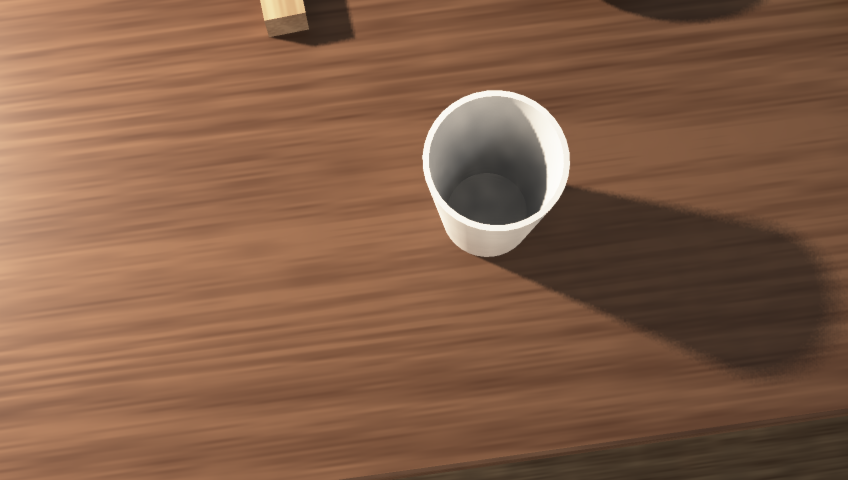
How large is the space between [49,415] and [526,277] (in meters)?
0.271

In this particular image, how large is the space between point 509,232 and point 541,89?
14.4cm

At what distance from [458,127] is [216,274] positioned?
16.5cm

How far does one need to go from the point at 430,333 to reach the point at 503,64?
0.534 ft

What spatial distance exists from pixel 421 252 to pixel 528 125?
0.354 ft

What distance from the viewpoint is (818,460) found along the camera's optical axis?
134.8 cm

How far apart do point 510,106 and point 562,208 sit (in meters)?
0.102

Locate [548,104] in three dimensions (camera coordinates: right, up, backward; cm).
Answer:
(7.1, 7.8, -78.3)

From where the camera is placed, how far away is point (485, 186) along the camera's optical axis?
767 mm

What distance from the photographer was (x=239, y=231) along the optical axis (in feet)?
2.508

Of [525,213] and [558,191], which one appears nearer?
[558,191]

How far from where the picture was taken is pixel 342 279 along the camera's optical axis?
75.8 centimetres

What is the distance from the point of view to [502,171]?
2.501ft

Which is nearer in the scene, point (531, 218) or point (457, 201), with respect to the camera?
point (531, 218)

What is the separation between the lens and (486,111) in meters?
0.693

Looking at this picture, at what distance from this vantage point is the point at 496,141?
28.64 inches

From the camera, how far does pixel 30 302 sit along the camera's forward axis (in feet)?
2.476

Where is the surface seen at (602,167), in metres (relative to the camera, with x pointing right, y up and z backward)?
(0.101, 0.041, -0.774)

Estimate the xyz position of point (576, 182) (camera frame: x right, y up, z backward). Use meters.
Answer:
(0.086, 0.032, -0.771)

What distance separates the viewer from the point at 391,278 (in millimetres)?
758

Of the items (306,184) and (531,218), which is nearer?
(531,218)
